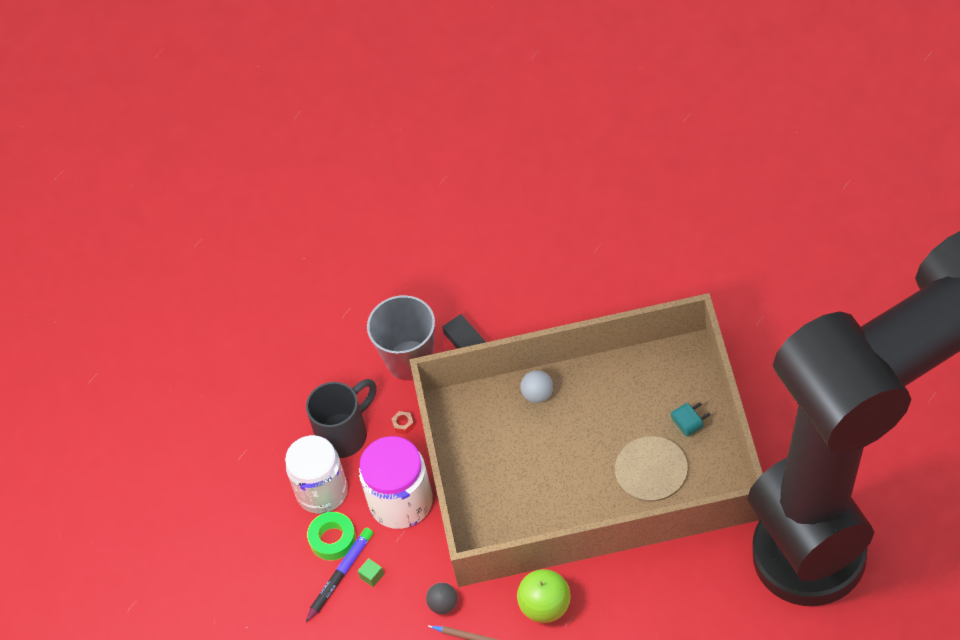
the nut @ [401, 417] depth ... 315 centimeters
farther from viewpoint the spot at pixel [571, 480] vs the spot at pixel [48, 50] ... the spot at pixel [48, 50]
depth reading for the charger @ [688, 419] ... 308 centimeters
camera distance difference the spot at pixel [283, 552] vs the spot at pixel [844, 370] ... 46 centimeters
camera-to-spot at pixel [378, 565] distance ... 302 centimeters
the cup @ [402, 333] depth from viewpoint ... 320 centimeters
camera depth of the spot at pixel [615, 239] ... 328 centimeters
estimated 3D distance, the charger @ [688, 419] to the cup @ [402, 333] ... 41 centimeters
